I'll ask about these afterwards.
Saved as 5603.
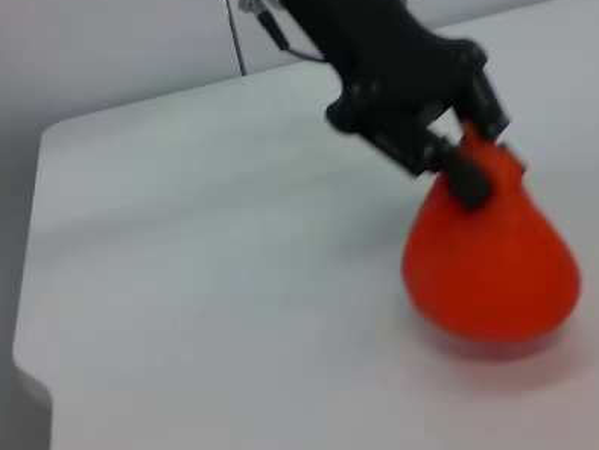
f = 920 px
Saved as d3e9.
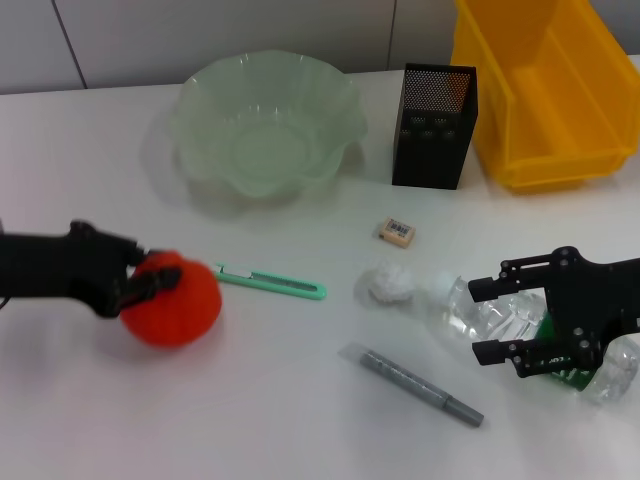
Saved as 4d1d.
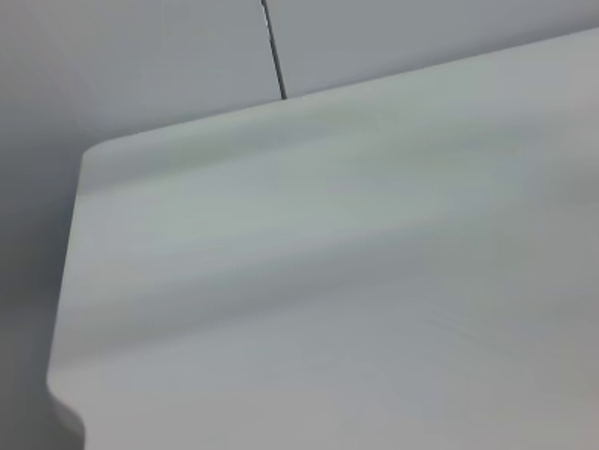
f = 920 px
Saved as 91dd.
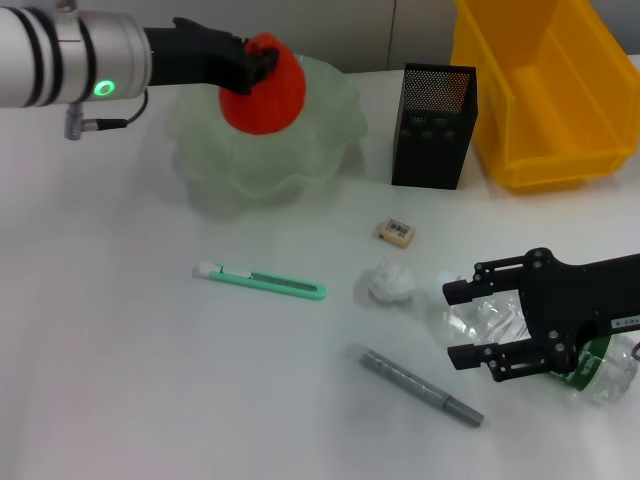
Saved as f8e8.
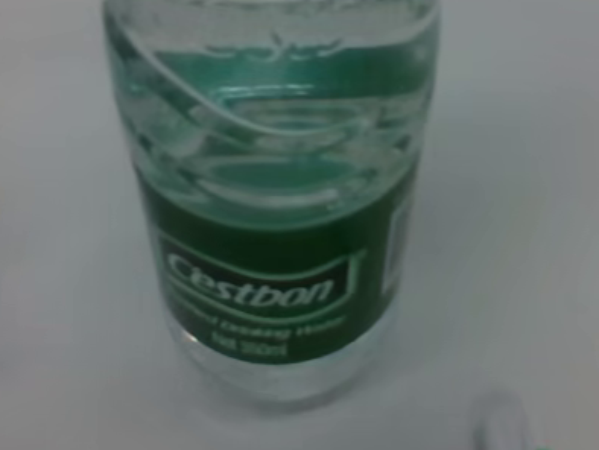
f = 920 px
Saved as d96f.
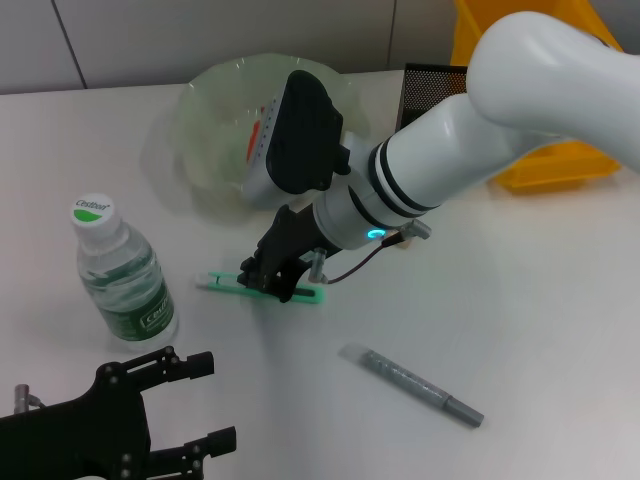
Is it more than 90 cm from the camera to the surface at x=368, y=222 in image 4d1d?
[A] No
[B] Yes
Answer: A
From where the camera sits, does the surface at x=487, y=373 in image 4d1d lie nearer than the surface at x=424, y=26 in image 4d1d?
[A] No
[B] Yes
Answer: B
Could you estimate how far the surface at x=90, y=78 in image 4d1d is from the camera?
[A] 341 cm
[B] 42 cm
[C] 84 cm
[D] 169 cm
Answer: C
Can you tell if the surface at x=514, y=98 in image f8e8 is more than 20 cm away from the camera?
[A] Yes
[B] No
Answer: A
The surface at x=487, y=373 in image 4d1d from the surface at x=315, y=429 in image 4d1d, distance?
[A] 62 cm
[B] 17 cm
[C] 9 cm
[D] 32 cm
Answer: C
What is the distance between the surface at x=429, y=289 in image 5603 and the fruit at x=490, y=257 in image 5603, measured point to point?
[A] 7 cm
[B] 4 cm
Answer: B
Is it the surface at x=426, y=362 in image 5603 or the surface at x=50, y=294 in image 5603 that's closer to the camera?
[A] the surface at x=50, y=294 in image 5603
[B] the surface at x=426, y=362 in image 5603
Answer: B
